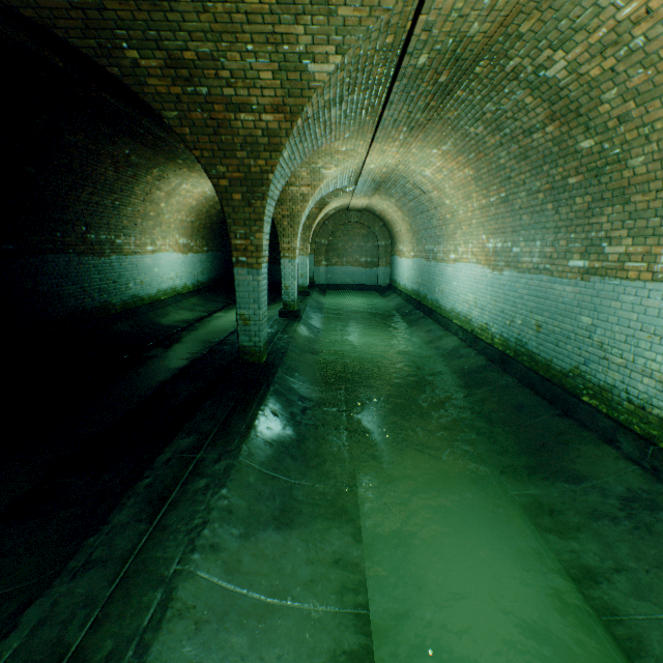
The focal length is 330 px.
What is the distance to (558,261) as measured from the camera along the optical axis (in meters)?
5.00

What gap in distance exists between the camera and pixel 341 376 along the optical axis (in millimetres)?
6703

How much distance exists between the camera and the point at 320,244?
63.7 ft

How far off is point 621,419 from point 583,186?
294 centimetres

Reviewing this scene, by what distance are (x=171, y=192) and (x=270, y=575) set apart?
11.6 meters

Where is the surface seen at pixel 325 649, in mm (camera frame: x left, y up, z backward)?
(36, -2026, -2115)

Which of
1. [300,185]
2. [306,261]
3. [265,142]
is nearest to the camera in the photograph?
[265,142]

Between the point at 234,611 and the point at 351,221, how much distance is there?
19.0 meters

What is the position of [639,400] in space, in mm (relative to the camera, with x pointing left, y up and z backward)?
(-3423, -765, -3682)

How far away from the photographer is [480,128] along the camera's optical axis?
535 cm

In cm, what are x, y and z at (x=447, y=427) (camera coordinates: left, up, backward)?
(-178, -148, -511)

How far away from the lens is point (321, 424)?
4.81 metres

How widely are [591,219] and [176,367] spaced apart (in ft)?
25.6

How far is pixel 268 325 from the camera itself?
9391mm

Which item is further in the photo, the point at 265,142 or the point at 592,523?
the point at 265,142

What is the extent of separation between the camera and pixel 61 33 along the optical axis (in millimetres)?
3385

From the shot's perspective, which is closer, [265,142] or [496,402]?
[265,142]

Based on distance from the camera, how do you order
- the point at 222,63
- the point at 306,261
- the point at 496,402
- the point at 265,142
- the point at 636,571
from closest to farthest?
the point at 636,571
the point at 222,63
the point at 265,142
the point at 496,402
the point at 306,261

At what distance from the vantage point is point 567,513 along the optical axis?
327 centimetres

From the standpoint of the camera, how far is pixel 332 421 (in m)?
4.93

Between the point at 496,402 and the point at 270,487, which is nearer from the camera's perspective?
the point at 270,487

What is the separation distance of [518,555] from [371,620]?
1488mm

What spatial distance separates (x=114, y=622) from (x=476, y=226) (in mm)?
8506
